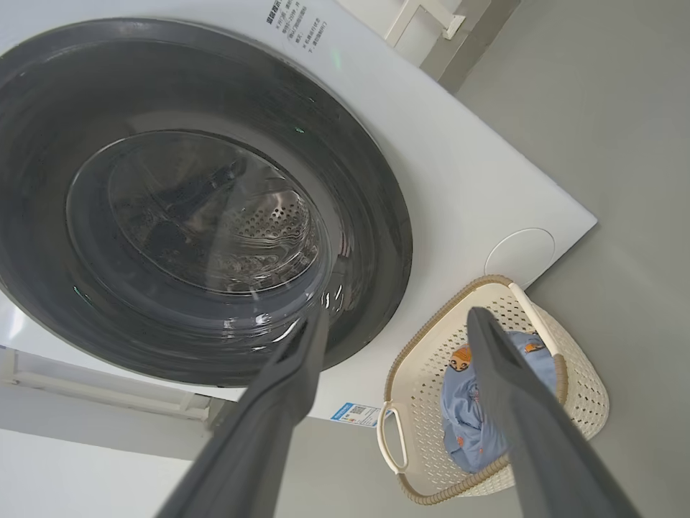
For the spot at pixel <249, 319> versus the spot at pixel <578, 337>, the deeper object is the spot at pixel <249, 319>.
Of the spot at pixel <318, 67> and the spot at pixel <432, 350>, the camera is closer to the spot at pixel <318, 67>.
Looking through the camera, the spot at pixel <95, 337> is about 48.3 centimeters away.
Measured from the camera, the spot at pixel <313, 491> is 88.6 centimeters away.
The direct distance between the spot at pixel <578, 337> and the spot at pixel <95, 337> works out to 63.0 centimeters.
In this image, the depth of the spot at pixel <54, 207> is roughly 40.3 centimeters.
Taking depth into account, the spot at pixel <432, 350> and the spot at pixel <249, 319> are 28.1 centimeters apart.
